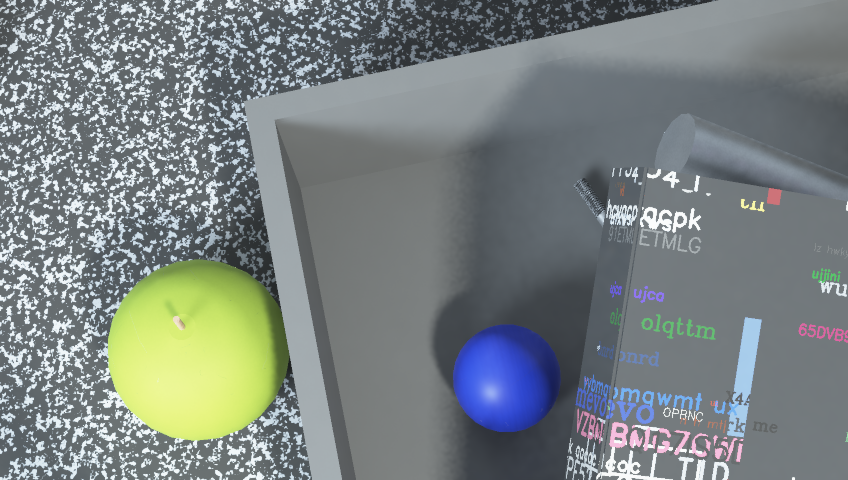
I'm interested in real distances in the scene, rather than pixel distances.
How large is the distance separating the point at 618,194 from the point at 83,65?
0.29m

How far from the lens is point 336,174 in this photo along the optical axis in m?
0.65

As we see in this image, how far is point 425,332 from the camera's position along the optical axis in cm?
62.9

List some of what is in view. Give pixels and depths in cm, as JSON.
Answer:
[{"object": "ball", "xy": [506, 378], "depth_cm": 57.9}]

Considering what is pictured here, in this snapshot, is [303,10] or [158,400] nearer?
[158,400]

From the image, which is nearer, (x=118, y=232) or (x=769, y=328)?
(x=769, y=328)

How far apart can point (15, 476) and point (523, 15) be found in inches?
11.30

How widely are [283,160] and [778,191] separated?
19.2 cm

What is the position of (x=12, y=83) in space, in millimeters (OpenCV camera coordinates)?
(-180, -68, 680)

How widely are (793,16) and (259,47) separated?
22.9 cm

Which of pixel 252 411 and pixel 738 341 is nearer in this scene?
pixel 738 341

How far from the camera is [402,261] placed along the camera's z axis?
0.64 m

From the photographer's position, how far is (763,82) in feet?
2.12

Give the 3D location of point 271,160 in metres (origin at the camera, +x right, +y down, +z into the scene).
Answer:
(-0.057, -0.030, 0.580)

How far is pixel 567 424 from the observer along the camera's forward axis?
61.3 centimetres

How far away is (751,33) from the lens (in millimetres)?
599

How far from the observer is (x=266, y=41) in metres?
0.68

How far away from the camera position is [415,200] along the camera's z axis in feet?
2.13
